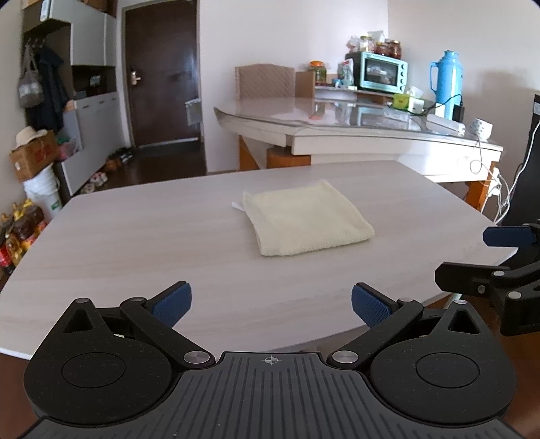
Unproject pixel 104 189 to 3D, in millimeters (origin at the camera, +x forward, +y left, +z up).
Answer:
(1981, 1547, 313)

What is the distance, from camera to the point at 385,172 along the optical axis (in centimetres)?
50.7

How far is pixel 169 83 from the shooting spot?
2.76 meters

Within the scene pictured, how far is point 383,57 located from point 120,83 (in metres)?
3.03

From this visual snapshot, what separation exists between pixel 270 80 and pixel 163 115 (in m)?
2.06

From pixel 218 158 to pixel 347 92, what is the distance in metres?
1.19

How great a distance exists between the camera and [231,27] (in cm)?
142.8

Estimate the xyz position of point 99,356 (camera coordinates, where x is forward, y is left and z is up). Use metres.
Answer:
(0.048, 0.045, -0.035)

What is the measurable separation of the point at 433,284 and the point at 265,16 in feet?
6.62

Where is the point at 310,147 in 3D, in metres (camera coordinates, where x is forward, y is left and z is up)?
(0.507, -0.084, 0.157)

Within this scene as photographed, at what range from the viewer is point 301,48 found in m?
1.60

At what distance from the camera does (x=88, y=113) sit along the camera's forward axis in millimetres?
1831

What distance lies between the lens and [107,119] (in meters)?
2.28

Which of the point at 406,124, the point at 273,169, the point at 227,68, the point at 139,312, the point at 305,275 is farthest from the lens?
the point at 227,68

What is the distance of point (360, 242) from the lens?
297 mm

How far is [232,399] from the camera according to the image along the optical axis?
43mm

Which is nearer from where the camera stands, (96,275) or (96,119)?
(96,275)

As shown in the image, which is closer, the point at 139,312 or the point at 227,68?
the point at 139,312

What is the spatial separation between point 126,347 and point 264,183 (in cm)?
40.9

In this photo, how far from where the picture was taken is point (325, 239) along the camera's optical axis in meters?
0.29

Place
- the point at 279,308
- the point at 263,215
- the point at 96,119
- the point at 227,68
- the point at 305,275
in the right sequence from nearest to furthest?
the point at 279,308 < the point at 305,275 < the point at 263,215 < the point at 227,68 < the point at 96,119

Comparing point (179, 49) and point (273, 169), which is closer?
point (273, 169)

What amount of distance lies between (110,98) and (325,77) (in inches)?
96.51
